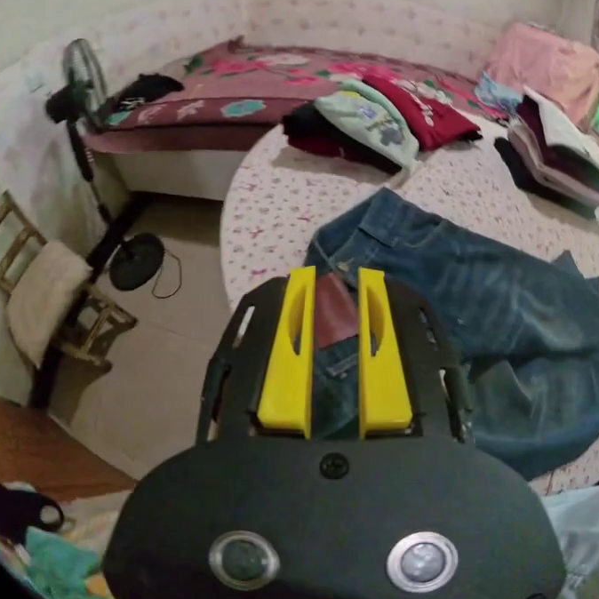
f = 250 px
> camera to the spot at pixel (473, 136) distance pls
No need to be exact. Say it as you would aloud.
Fifty-two centimetres.
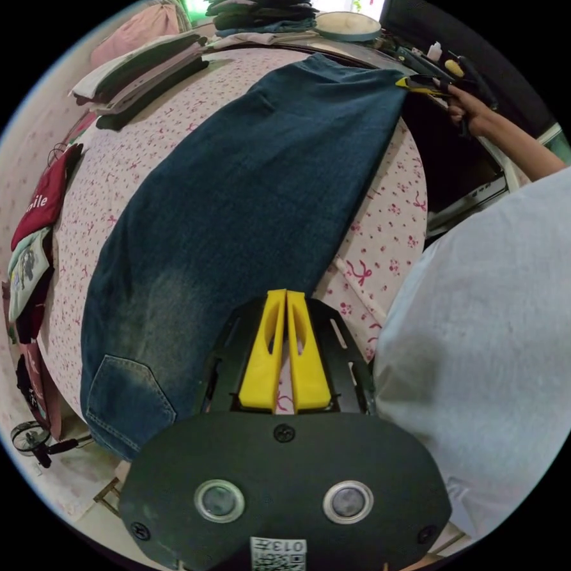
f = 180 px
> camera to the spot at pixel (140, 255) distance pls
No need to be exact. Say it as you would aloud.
Eighteen centimetres.
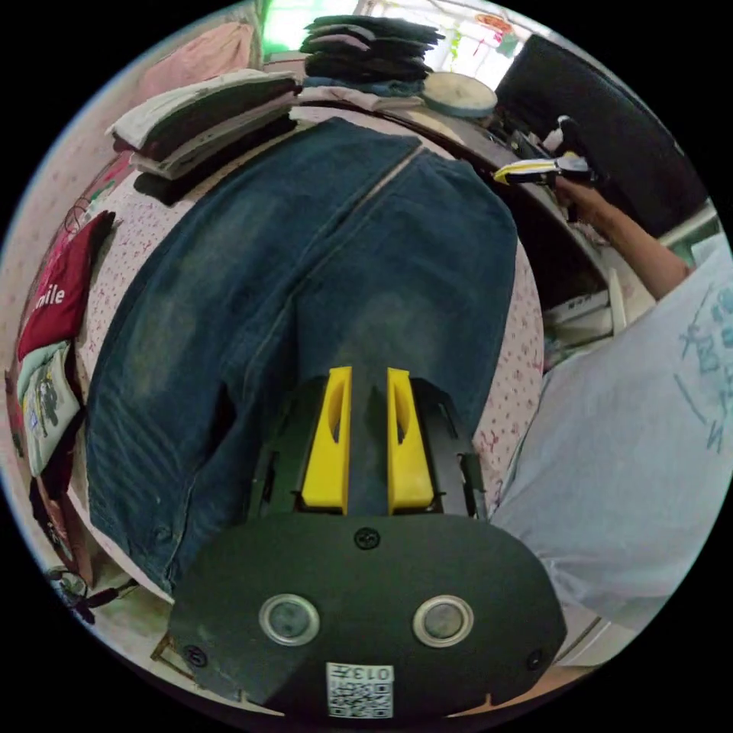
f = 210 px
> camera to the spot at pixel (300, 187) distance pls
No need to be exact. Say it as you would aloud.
Twenty-four centimetres.
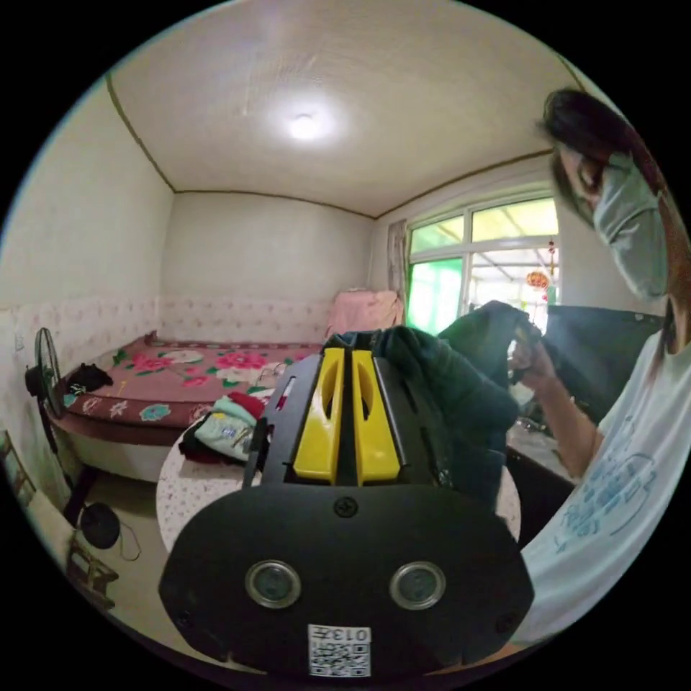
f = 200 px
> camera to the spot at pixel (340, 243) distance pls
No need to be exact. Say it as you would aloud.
Two hundred seventy-eight centimetres.
